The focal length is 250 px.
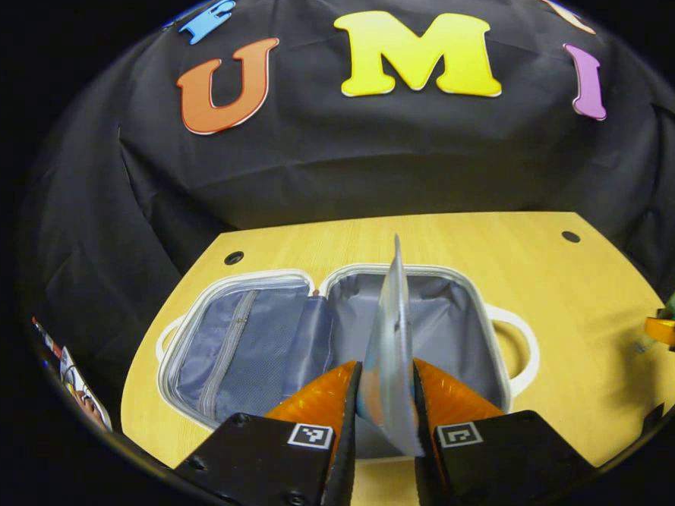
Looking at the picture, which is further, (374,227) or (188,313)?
(374,227)

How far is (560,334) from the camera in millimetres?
221

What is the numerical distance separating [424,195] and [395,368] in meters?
0.499

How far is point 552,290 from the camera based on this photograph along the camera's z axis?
0.289 meters

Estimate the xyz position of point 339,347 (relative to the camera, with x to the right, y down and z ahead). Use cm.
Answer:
(-0.2, 13.7, 29.0)

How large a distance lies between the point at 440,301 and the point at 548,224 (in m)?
0.430

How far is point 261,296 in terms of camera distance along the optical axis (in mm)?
351

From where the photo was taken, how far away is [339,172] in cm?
51.6

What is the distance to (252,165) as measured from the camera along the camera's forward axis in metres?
0.528

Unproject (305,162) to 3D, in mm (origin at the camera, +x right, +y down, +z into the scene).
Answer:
(-80, -230, 510)

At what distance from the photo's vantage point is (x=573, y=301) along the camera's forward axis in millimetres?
254

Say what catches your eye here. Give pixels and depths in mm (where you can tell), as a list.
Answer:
- flat silvery sachet (393, 341)
- open suitcase (260, 349): 270 mm

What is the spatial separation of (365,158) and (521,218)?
42.3 cm

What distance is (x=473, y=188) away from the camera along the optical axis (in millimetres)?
479

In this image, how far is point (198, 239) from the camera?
2.297 ft

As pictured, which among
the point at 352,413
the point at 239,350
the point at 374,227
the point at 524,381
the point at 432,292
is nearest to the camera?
the point at 352,413

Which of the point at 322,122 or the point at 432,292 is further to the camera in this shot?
the point at 322,122

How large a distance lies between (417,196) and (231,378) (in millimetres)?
536
